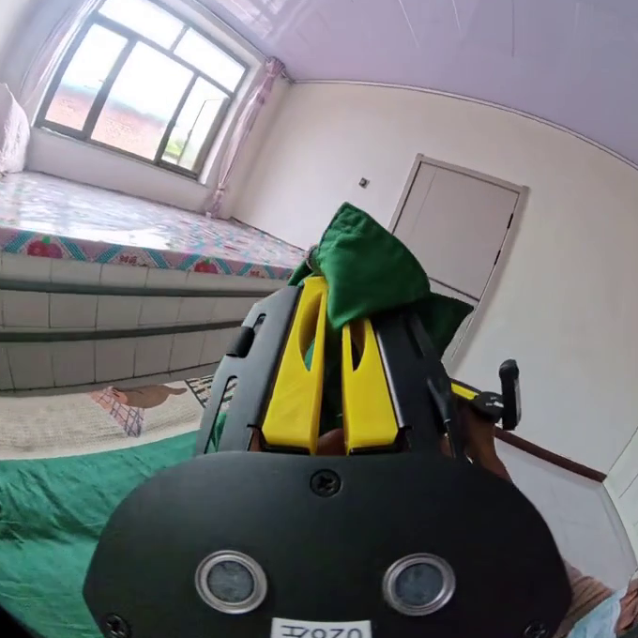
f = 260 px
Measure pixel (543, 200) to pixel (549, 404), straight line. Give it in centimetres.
The distance is about 228.4 cm.
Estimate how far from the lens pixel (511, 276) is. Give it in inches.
It's about 92.0 in away.
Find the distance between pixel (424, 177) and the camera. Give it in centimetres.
About 266.4 cm from the camera.
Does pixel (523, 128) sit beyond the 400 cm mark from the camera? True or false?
false
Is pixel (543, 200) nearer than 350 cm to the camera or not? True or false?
true
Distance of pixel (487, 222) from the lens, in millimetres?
It's about 2421 mm away.
